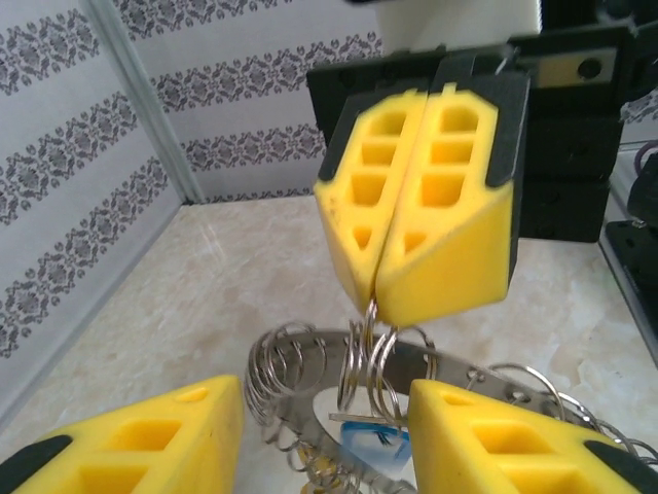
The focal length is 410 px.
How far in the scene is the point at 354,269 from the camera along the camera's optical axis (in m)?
0.09

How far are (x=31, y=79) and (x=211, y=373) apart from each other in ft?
1.65

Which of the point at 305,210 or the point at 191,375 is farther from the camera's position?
the point at 305,210

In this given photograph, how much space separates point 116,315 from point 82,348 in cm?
6.4

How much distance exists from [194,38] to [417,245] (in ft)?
2.44

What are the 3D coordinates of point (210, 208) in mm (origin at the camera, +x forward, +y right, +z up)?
(807, -223, 84)

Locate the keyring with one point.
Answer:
(468, 373)

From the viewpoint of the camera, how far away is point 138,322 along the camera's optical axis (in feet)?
1.92

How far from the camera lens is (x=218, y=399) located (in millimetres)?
78

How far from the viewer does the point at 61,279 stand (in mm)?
613

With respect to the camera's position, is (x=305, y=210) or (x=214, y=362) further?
(x=305, y=210)

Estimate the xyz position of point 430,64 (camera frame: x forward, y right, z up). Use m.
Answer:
(0.129, 0.035, 0.060)

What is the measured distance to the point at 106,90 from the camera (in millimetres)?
712

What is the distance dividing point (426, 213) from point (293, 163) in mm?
741

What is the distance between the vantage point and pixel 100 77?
698mm

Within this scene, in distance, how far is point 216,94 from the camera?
75.1 cm

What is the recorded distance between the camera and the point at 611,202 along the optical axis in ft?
1.82

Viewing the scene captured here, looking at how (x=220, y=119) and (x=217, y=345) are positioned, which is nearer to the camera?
(x=217, y=345)
